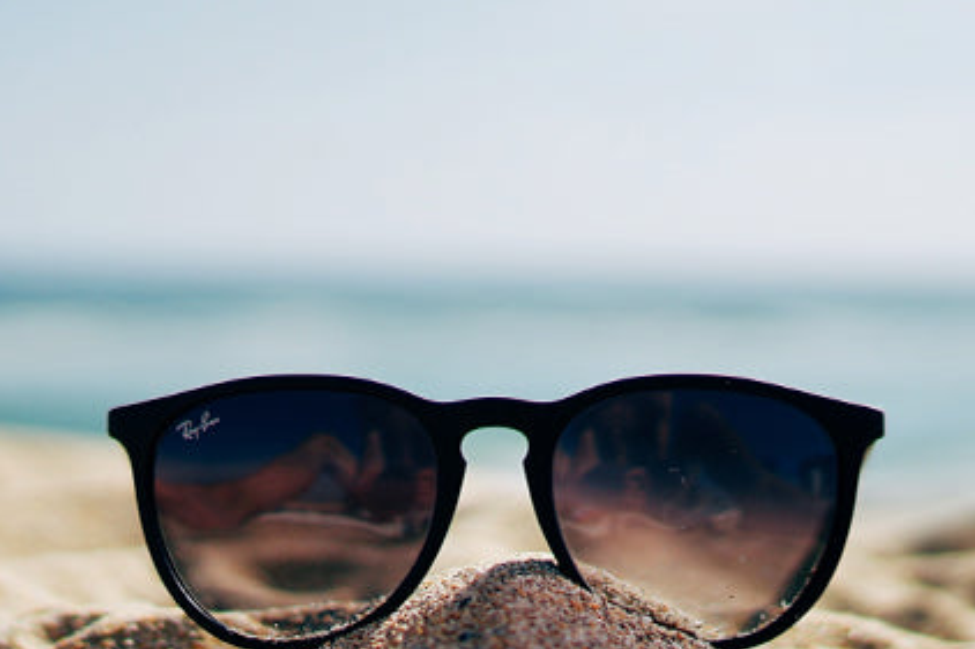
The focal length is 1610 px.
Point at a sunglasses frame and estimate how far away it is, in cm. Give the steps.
Position in the image: (449, 472)
Endpoints: (137, 479), (858, 465)
Span in the image = sqrt((858 - 137)^2 + (479 - 465)^2) = 721 px
Physical span ≈ 13.6 cm
Distance from the camera = focal length * physical span / span in the image = 1610 * 13.6 / 721 = 30.4 cm
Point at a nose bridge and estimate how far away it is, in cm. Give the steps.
Position in the image: (495, 414)
Endpoints: (453, 414), (537, 414)
Span in the image = 537 - 453 = 84 px
Physical span ≈ 1.6 cm
Distance from the camera = focal length * physical span / span in the image = 1610 * 1.6 / 84 = 30.7 cm
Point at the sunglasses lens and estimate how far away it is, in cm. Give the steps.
Position in the image: (698, 502)
Endpoints: (555, 465), (830, 532)
Span in the image = sqrt((830 - 555)^2 + (532 - 465)^2) = 283 px
Physical span ≈ 5.4 cm
Distance from the camera = focal length * physical span / span in the image = 1610 * 5.4 / 283 = 30.7 cm
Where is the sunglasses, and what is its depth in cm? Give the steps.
Position in the image: (393, 472)
Endpoints: (137, 500), (851, 493)
Span in the image = sqrt((851 - 137)^2 + (500 - 493)^2) = 714 px
Physical span ≈ 13.6 cm
Distance from the camera = focal length * physical span / span in the image = 1610 * 13.6 / 714 = 30.7 cm
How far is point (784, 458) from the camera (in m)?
0.31
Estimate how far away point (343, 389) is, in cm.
30.4
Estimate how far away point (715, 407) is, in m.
0.30
